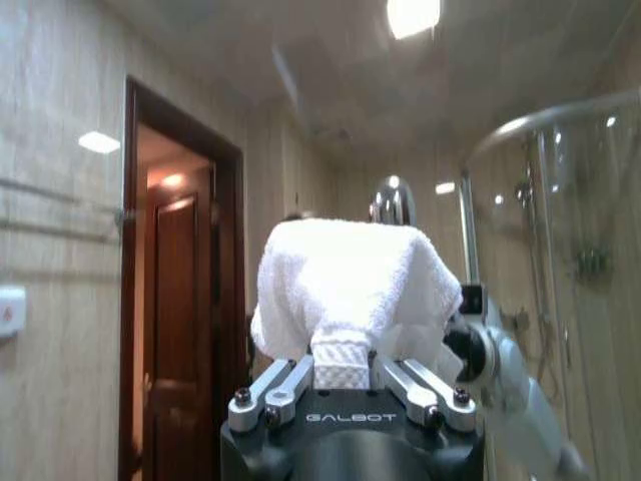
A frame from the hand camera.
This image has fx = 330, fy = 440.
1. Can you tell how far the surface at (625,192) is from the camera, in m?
Roughly 1.67 metres
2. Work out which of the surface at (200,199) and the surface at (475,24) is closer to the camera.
The surface at (475,24)
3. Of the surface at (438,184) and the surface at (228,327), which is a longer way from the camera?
The surface at (438,184)
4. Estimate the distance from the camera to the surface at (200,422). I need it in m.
Roughly 2.05 metres
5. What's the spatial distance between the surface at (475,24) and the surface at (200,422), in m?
Roughly 2.37 metres
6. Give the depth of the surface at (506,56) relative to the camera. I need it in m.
Roughly 1.94 metres
